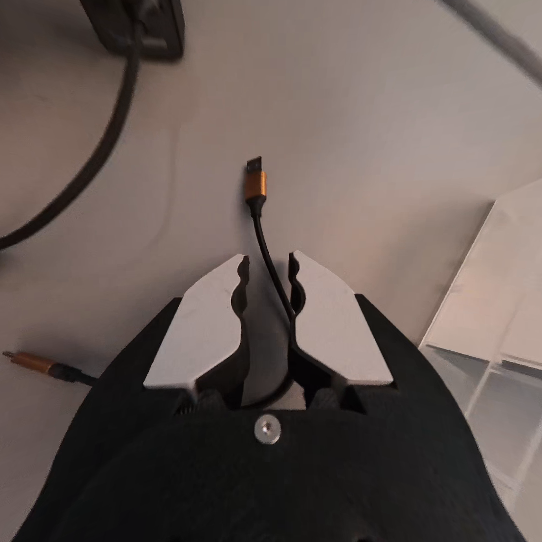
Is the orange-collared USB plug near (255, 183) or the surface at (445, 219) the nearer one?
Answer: orange-collared USB plug near (255, 183)
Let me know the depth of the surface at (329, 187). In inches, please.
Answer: 6.5
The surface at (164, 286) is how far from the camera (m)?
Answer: 0.144
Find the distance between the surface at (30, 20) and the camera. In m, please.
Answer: 0.146
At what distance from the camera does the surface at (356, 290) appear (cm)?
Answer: 16.1
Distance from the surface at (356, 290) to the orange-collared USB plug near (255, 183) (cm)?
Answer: 10.0
